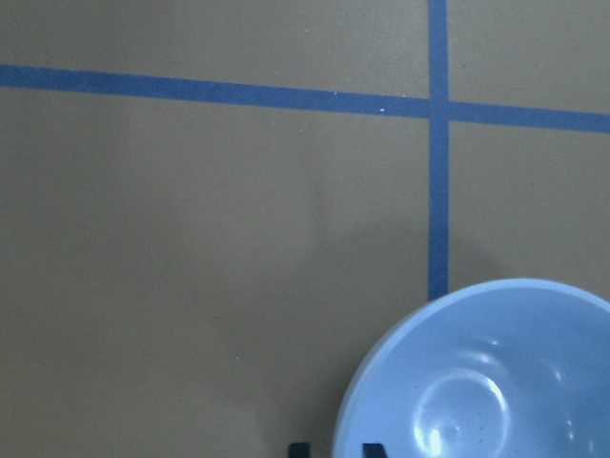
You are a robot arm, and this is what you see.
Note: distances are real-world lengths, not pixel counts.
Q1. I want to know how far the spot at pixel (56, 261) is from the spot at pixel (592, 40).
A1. About 11.1 inches apart.

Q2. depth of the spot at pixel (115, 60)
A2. Roughly 7.8 inches from the viewpoint.

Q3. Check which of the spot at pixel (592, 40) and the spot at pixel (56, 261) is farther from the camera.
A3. The more distant is the spot at pixel (592, 40).

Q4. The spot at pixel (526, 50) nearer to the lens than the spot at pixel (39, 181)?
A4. no

